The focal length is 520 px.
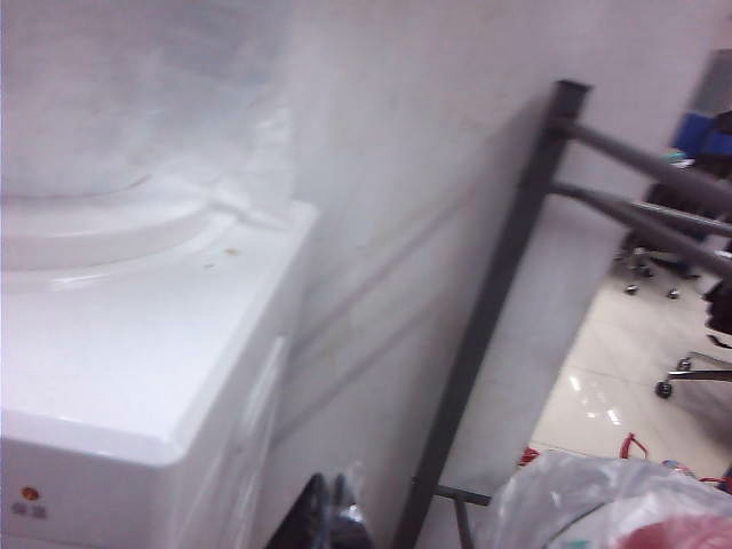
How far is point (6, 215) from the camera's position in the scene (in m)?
0.211

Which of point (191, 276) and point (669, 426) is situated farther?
point (669, 426)

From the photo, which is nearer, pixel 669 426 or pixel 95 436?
pixel 95 436

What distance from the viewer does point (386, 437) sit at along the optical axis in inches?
20.17

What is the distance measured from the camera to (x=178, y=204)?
10.57 inches

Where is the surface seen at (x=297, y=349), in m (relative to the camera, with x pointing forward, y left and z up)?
(0.480, 0.069, -0.071)

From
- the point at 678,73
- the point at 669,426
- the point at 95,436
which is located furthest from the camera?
the point at 669,426

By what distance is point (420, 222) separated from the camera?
16.84 inches

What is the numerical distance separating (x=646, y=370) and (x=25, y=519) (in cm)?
299.5

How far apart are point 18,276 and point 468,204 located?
0.309 metres

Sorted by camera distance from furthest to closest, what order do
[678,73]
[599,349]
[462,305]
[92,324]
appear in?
[599,349] → [462,305] → [678,73] → [92,324]

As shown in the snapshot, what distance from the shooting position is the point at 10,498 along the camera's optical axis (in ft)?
0.511

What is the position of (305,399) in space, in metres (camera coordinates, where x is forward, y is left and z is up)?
(0.501, 0.064, -0.122)

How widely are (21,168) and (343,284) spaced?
0.906ft

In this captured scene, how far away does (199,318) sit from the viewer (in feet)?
0.701

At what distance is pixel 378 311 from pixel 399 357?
0.165 feet

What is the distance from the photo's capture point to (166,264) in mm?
246

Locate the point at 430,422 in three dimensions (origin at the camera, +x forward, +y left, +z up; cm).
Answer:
(50.1, -5.6, -14.4)

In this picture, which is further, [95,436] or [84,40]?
[84,40]

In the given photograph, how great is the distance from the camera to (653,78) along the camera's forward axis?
376 mm

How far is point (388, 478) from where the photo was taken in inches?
20.90

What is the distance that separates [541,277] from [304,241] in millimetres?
213

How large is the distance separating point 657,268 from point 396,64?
4.601 meters
